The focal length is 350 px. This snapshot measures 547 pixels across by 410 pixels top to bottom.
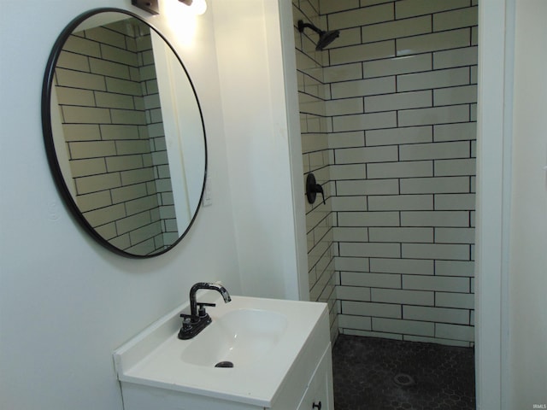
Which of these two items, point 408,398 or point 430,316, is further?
point 430,316

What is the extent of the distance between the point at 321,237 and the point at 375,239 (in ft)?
1.35

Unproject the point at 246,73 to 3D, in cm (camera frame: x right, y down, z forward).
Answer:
(-11, -54, 142)

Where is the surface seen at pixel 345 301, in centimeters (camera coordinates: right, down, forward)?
(49, 66, 237)

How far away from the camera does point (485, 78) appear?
1.15m

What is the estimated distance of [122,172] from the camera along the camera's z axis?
3.31 feet

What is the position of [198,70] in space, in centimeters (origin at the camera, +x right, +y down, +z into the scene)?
(-29, -52, 134)

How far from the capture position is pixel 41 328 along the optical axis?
0.78 metres

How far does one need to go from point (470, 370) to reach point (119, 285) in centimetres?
196

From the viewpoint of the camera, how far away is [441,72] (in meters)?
1.94

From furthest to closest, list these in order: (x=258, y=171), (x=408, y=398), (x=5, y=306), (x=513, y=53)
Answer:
1. (x=408, y=398)
2. (x=258, y=171)
3. (x=513, y=53)
4. (x=5, y=306)

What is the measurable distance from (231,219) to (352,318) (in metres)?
1.32

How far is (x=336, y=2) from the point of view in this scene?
2074mm

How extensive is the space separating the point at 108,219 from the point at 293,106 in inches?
33.9

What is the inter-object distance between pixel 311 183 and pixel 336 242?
639 millimetres

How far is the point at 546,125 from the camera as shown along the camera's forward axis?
112 cm

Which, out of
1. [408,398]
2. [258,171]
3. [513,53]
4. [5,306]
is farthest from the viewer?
[408,398]

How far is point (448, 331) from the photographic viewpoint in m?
2.18

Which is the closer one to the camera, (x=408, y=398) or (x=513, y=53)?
(x=513, y=53)

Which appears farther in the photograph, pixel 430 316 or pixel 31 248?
pixel 430 316

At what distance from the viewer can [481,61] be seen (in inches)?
45.5

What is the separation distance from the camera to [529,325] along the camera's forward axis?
1234 millimetres

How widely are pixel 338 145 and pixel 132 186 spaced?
1.46 m
